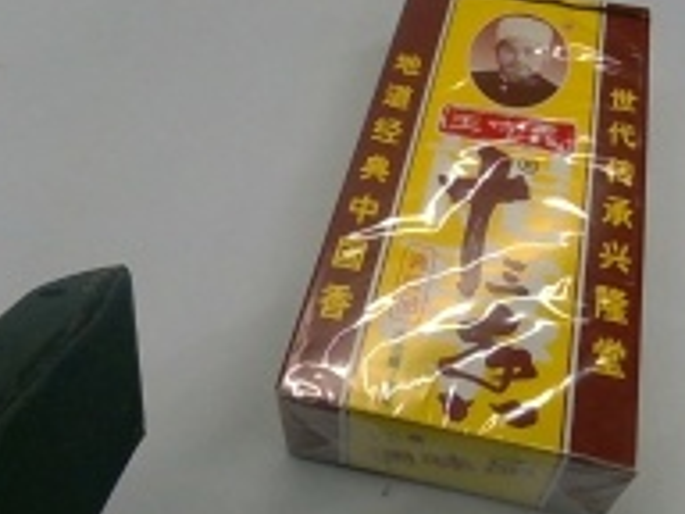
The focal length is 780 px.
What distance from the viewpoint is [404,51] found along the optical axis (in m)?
0.176

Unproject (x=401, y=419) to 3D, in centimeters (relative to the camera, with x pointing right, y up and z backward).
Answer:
(1.0, -2.6, -12.4)

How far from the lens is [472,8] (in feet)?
0.608

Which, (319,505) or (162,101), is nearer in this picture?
(319,505)

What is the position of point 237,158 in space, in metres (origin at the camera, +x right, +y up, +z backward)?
(-0.026, 0.024, -0.190)

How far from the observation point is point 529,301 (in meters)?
0.136

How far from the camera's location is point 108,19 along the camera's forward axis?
0.223 meters

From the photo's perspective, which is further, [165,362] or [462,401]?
[165,362]

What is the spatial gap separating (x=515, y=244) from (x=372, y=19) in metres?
0.105

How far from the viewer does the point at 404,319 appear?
0.134 meters

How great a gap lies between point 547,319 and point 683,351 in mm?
42

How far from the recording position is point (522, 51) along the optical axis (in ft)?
0.577

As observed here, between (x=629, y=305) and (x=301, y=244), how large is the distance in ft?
0.238

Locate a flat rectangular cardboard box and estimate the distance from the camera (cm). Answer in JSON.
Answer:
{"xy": [465, 240], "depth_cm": 14.4}

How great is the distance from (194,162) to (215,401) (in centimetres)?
6.5

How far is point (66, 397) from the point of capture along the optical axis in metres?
0.077

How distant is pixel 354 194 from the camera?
0.497ft

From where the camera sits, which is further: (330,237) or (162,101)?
(162,101)
